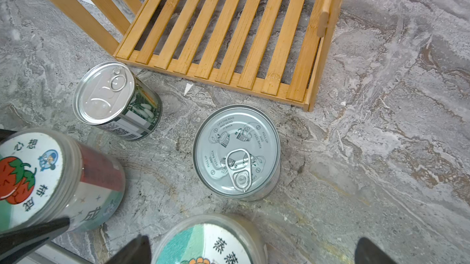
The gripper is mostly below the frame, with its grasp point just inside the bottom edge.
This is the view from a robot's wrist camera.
**Question:** What is the lateral distance, with direction, from the gripper tips to the tomato-sticker jar located at <42, 179>? Measure in centimetres. Roughly is fine.
**Answer:** 17 centimetres left

**Question:** What's the camera's distance to the tomato-sticker jar located at <42, 179>? Measure in centimetres. Roughly is fine.
**Answer:** 18 centimetres

